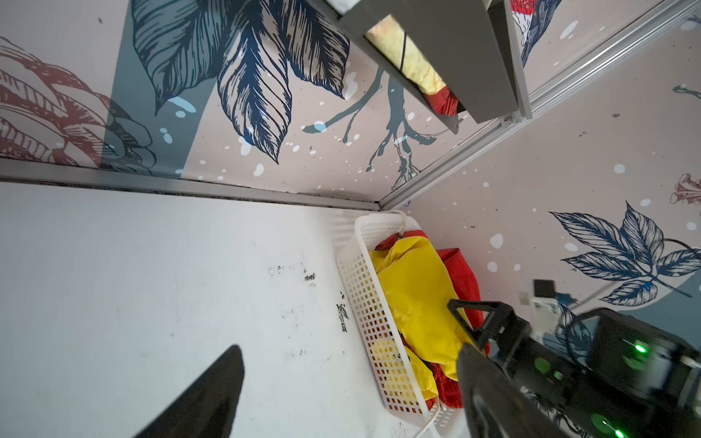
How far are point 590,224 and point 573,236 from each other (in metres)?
0.036

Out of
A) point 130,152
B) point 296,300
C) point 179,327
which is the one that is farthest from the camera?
point 296,300

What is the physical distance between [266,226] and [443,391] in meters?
0.402

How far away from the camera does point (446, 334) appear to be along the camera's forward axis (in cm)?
40.8

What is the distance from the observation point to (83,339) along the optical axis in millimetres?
226

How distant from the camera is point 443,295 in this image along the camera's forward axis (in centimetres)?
44.2

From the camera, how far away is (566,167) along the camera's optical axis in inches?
20.72

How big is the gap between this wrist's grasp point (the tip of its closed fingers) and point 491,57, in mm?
181

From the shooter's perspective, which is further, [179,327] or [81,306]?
[179,327]

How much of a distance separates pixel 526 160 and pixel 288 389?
646 mm

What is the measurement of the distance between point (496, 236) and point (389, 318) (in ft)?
1.278

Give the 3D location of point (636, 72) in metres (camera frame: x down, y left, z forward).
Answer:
(-0.251, -0.548, 0.468)

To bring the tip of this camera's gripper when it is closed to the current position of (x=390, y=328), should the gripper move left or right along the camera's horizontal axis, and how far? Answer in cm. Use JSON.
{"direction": "right", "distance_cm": 6.5}

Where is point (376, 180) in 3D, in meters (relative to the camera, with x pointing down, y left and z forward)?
(-0.083, -0.075, 0.668)

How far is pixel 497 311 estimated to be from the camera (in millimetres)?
327

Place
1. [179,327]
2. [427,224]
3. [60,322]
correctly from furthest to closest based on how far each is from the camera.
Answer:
[427,224], [179,327], [60,322]

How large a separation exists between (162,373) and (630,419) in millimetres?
465

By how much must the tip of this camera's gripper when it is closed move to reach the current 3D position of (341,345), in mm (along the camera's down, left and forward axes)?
(163, 12, 332)

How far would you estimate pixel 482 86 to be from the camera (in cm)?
18.6

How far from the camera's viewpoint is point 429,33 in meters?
0.134

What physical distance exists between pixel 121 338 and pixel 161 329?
32 millimetres

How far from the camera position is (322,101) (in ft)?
1.230

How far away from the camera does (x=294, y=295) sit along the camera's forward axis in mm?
404

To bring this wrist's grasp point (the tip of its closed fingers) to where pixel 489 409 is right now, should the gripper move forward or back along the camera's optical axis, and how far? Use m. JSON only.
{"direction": "back", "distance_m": 0.019}

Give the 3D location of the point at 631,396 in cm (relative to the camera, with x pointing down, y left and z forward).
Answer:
(16.8, -27.7, 24.2)

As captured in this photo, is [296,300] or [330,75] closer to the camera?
[330,75]

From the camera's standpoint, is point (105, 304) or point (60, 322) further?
point (105, 304)
